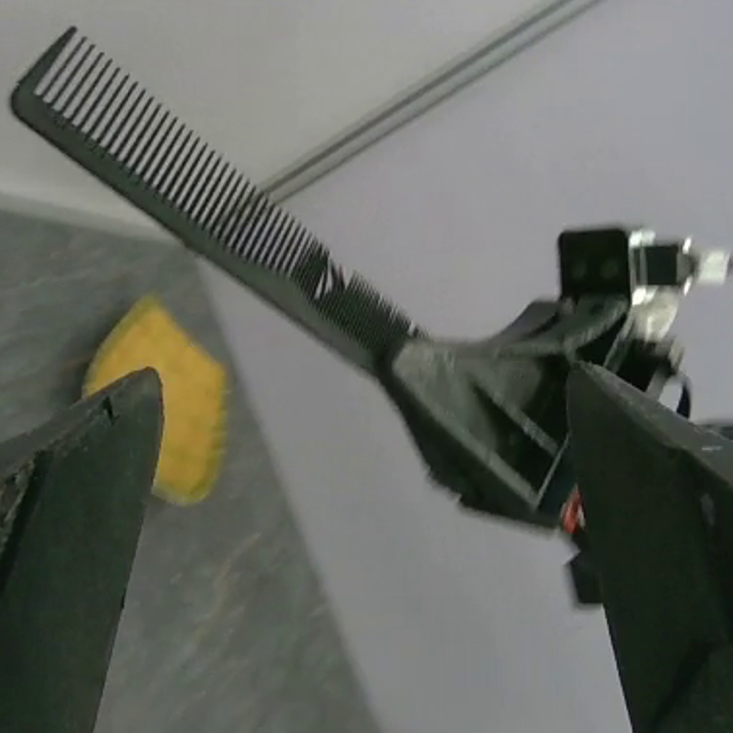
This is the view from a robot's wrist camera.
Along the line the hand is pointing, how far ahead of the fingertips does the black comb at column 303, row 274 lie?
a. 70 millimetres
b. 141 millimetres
a. 70 millimetres
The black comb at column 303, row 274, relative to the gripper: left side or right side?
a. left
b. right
a. left
